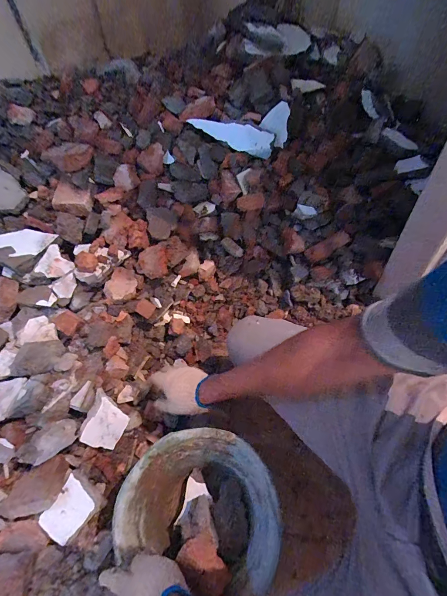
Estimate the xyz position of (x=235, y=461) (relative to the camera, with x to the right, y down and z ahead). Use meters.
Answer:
(0.024, 0.322, 0.609)

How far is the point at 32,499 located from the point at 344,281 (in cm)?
84.0

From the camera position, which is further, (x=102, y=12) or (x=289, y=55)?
(x=102, y=12)

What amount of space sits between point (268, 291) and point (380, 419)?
486mm

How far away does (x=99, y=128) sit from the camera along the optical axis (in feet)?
2.68

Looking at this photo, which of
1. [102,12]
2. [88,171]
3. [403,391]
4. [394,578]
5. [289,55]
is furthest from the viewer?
[102,12]

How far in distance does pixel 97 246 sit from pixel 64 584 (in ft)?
2.25

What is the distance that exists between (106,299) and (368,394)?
0.59m

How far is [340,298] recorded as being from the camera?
863 millimetres

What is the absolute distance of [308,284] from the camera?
0.86 meters

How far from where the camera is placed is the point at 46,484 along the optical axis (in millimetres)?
572

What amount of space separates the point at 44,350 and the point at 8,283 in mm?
197

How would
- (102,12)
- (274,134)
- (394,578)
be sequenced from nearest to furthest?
(394,578)
(274,134)
(102,12)

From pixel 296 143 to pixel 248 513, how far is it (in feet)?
2.97

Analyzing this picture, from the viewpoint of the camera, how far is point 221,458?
62.8 cm

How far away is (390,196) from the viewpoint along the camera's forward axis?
866 mm

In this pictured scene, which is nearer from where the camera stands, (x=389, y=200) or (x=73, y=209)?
(x=73, y=209)

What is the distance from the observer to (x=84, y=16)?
1695 millimetres

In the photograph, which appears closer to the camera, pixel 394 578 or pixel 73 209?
pixel 394 578

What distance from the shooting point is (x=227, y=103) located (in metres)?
0.85

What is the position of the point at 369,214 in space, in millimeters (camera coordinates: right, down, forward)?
(424, -242, 895)

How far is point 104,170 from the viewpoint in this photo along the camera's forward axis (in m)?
0.78

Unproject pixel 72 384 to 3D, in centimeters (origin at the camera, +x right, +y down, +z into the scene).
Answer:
(-32.9, 18.9, 67.5)
